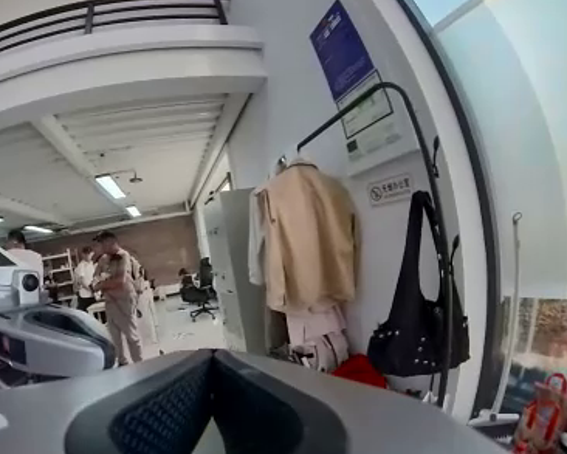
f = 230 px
Tell me how far into the scene the point at (x=180, y=248) sits, measured from the camera. Use meters. A rough figure will do. 5.0 meters
what depth is the point at (x=185, y=161) at
Use meters. A rough figure will do. 3.8 meters
So how far away from us is the point at (x=420, y=178) in this picture (meters)? A rough figure will do. 1.0 meters
Can you tell me which is farther away, the point at (x=267, y=315) or the point at (x=234, y=276)? the point at (x=234, y=276)
Checking: how far is the point at (x=185, y=161) from the point at (x=180, y=248) (meters)? A rough figure will do. 2.2 meters
Let me know the depth of the point at (x=149, y=104). Use meters. A rough figure will do. 2.0 meters
How much distance separates the camera from the point at (x=230, y=279) (meters)? A rough figure will do. 2.1 meters
How far off is the point at (x=267, y=315) from the point at (x=420, y=178) (meters)? A rough figure will do. 1.2 meters
